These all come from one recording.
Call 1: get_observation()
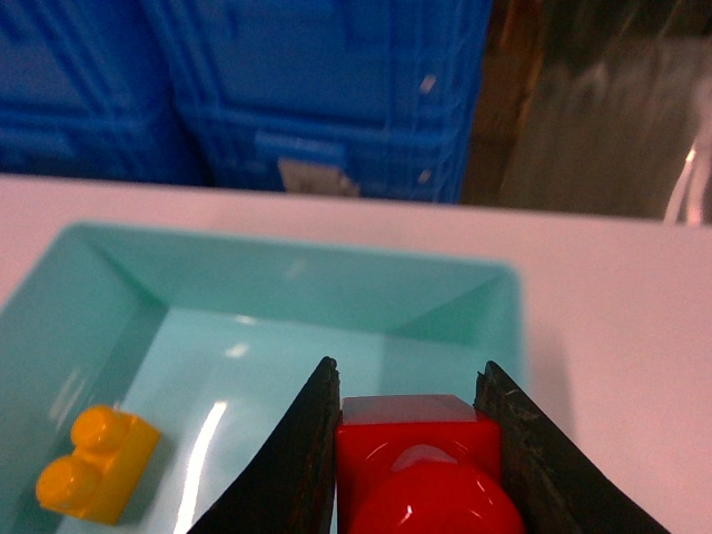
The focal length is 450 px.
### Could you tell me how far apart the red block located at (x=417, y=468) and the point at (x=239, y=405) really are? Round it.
11 inches.

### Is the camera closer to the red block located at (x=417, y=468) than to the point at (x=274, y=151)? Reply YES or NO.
YES.

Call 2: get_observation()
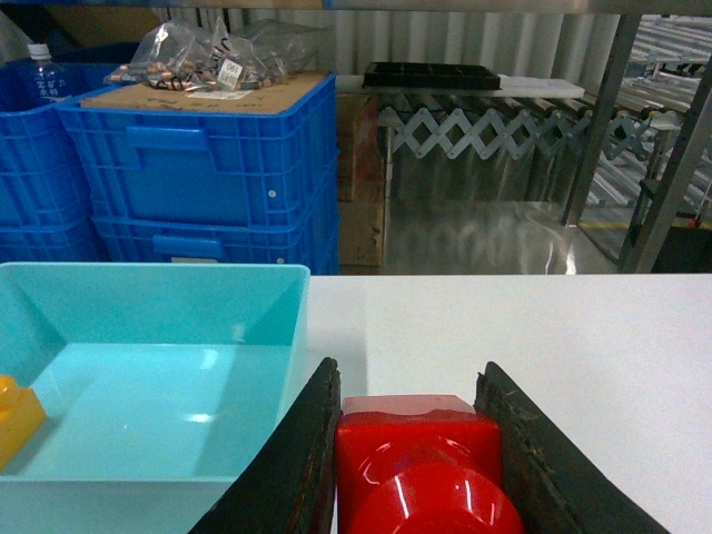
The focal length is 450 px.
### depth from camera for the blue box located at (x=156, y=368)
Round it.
18 inches.

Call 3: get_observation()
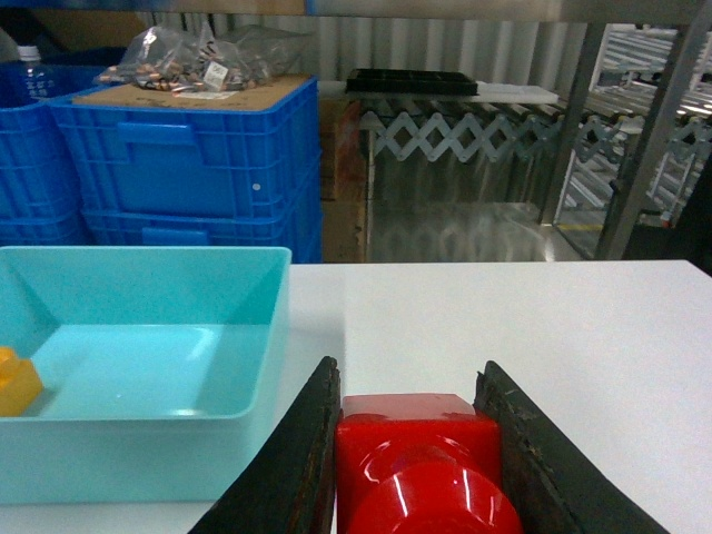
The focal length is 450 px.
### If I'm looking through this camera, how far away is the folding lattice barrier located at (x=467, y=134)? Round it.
60 inches.

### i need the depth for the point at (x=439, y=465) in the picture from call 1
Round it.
3 inches.

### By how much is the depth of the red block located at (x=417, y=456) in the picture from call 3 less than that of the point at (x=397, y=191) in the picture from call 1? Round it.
17 inches.

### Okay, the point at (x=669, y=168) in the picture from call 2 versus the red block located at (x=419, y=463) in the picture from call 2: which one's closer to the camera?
The red block located at (x=419, y=463) in the picture from call 2.

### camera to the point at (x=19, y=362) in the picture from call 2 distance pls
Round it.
18 inches.

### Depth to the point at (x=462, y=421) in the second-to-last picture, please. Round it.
3 inches.

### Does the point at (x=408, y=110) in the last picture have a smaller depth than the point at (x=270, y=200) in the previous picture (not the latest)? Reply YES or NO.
NO.

